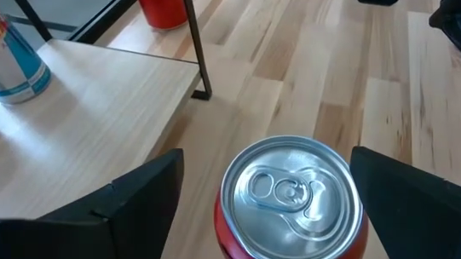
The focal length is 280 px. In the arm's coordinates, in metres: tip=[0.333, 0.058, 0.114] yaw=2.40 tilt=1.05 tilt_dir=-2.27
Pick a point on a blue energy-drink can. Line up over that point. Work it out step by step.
Blue energy-drink can: pixel (8, 69)
Going straight down, the gripper lands at: (272, 248)
Error right in the picture ≈ -0.217 m
Error up in the picture ≈ 0.125 m
Picture right, in the arm's axes = (cos(yaw), sin(yaw)) = (cos(2.40), sin(2.40)) = (-0.737, 0.675)
Picture up, in the arm's axes = (-sin(yaw), cos(yaw)) = (-0.675, -0.737)
Move = error right * picture right + error up * picture up = -0.217 * (-0.737, 0.675) + 0.125 * (-0.675, -0.737) = (0.076, -0.239) m
Goal = tip + move = (0.333, 0.058) + (0.076, -0.239) = (0.409, -0.181) m
Length of the move = sqrt(0.076^2 + (-0.239)^2) = 0.251 m
Lined up to begin with (within 0.02 m)? 0.251 >= 0.02, so no
